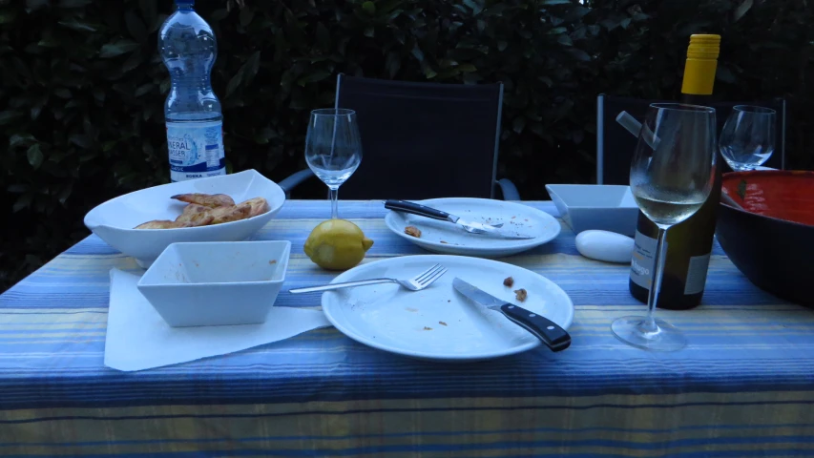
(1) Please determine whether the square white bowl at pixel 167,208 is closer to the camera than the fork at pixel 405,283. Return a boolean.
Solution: false
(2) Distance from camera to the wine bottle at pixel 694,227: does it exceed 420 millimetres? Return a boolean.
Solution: true
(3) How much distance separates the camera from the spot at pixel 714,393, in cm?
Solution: ~74.1 centimetres
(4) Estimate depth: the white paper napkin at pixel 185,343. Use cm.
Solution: ~77.2 centimetres
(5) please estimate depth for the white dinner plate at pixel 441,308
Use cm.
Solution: ~84.7 centimetres
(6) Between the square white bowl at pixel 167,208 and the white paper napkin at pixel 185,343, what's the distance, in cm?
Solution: ~39.9 centimetres
